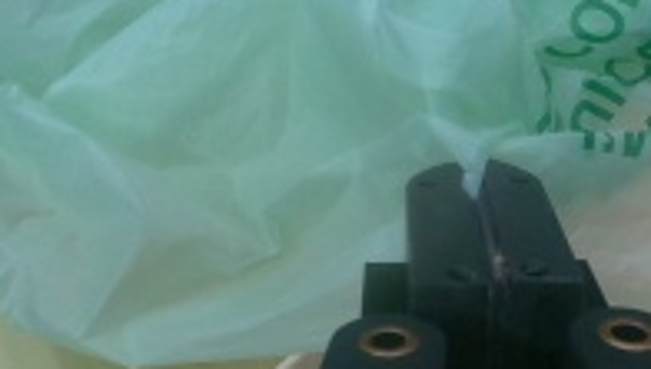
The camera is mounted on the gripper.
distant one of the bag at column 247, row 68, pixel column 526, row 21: the bag at column 247, row 68
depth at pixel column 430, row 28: 12.6 centimeters
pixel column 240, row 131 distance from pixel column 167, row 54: 2.4 centimeters
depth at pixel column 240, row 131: 14.9 centimeters
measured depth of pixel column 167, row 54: 15.5 centimeters
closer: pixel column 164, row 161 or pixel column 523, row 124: pixel column 523, row 124
